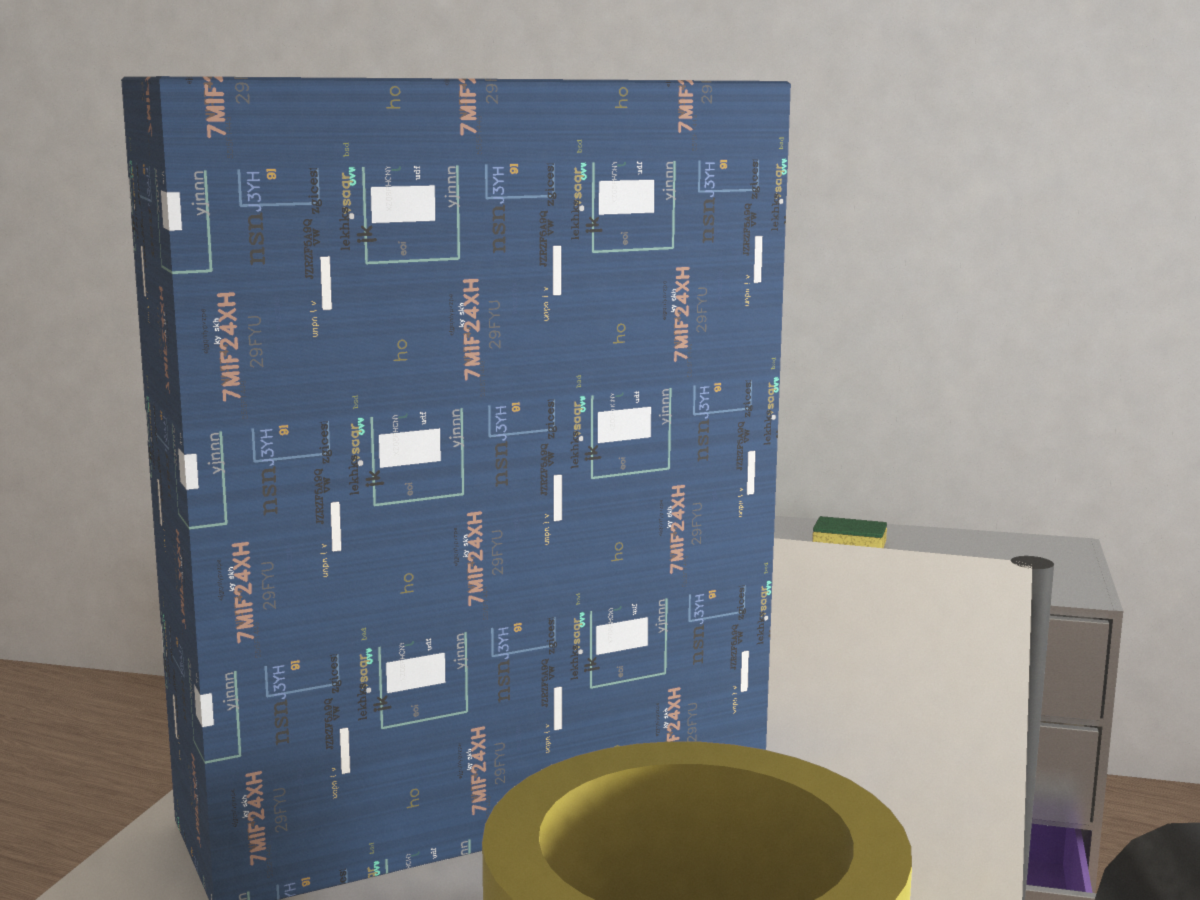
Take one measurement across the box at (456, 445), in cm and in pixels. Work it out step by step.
Real size ~ 22.5 cm
Edges: (456, 78), (456, 856)
Size in the image = 856 - 78 = 778 px
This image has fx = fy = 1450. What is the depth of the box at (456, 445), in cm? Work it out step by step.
Depth = focal length * real size / size in the image = 1450 * 22.5 / 778 = 41.9 cm
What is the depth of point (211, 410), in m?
0.370
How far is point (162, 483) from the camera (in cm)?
40.6
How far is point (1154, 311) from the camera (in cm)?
278.8
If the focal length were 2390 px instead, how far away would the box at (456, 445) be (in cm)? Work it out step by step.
Depth = focal length * real size / size in the image = 2390 * 22.5 / 778 = 69.1 cm
